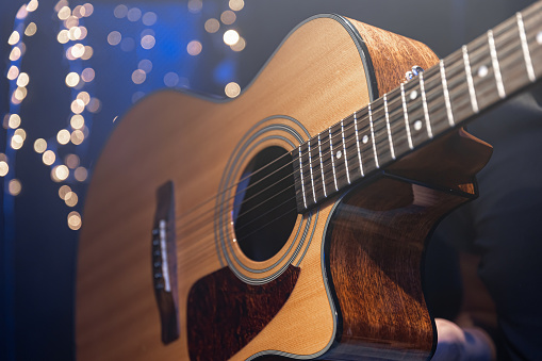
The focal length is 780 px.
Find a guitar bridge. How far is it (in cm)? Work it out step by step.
Location: (166, 262)
Edge pixels: (162, 185), (166, 343)
Apparent size = sqrt((166 - 162)^2 + (343 - 185)^2) = 158 px
Real size ≈ 16.3 cm
Depth = focal length * real size / apparent size = 780 * 16.3 / 158 = 80.5 cm
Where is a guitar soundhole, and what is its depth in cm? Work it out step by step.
Location: (265, 204)
Edge pixels: (257, 260), (274, 146)
Apparent size = sqrt((274 - 257)^2 + (260 - 146)^2) = 115 px
Real size ≈ 10.5 cm
Depth = focal length * real size / apparent size = 780 * 10.5 / 115 = 71.2 cm
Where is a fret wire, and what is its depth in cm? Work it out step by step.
Location: (525, 49)
Edge pixels: (518, 13), (532, 82)
Apparent size = sqrt((532 - 518)^2 + (82 - 13)^2) = 70 px
Real size ≈ 4.4 cm
Depth = focal length * real size / apparent size = 780 * 4.4 / 70 = 49.0 cm
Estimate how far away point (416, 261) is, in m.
0.639
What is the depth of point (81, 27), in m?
1.090
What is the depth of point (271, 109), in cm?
70.7
